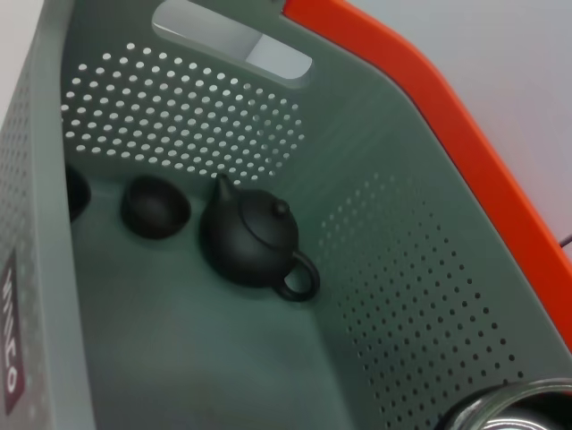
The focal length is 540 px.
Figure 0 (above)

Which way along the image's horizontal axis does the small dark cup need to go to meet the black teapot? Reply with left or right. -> right
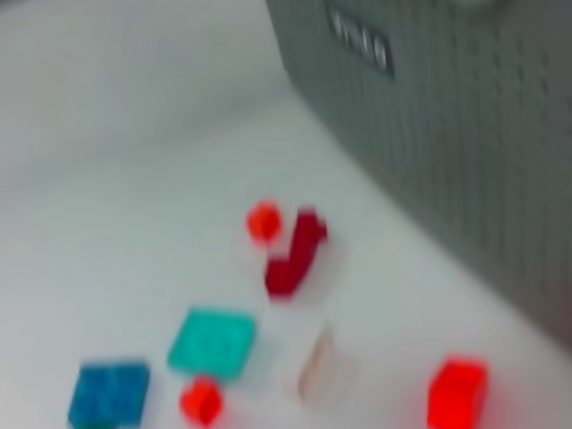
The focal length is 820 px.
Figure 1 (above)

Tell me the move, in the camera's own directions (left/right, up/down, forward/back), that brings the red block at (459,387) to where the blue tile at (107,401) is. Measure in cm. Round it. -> left: 14 / down: 2 / forward: 5
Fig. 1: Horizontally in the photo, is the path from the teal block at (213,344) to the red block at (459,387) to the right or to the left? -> right
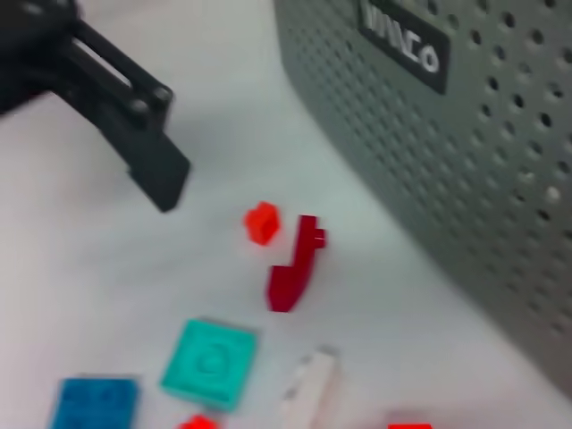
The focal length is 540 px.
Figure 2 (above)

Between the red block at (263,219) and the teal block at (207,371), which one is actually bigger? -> teal block
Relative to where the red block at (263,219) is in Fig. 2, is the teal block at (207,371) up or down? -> down
